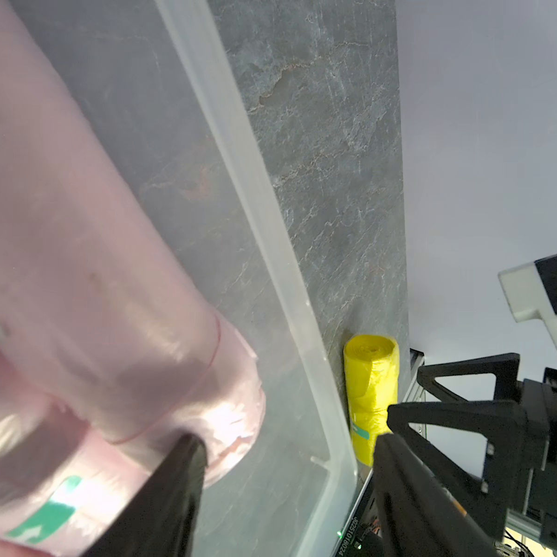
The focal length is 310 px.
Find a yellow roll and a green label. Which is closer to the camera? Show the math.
Yellow roll: pixel (371, 352), depth ≈ 29.8 cm
Green label: pixel (55, 511), depth ≈ 9.0 cm
Depths: 9.0 < 29.8
Answer: green label
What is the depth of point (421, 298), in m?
0.50
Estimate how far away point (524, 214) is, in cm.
37.2
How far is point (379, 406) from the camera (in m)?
0.30
